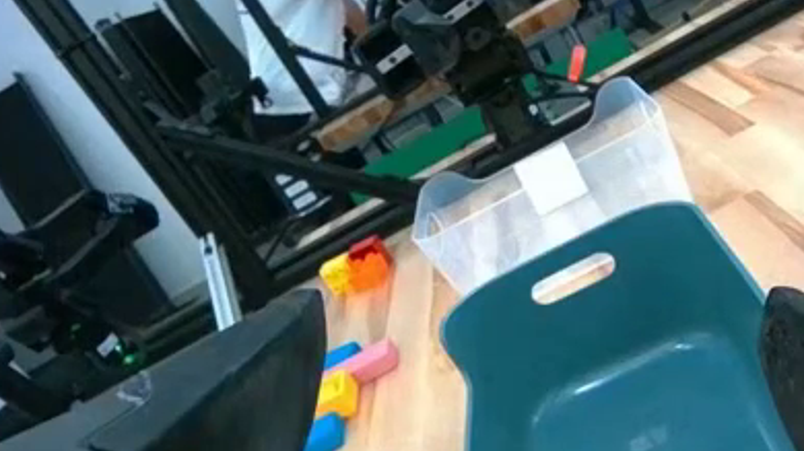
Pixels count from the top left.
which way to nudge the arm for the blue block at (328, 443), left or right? Pretty sure it's left.
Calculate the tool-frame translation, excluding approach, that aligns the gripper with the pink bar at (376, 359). Move 99mm left and 228mm down.
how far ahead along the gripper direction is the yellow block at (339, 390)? Still 311mm.
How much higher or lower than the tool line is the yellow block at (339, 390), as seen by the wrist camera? Target offset 236mm down.
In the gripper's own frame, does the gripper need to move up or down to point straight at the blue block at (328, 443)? It's down in the gripper's frame.
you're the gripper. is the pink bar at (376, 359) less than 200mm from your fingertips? no
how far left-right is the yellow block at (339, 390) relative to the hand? It comes to 122mm left.
